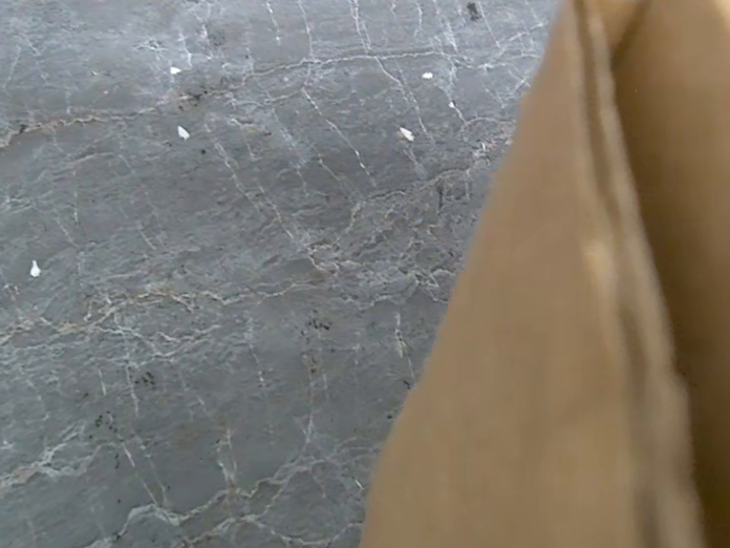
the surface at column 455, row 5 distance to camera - 26.4 cm.
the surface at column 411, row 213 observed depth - 22.0 cm.
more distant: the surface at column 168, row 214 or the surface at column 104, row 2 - The surface at column 104, row 2.
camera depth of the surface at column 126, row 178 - 21.2 cm.
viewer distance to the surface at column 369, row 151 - 22.9 cm.
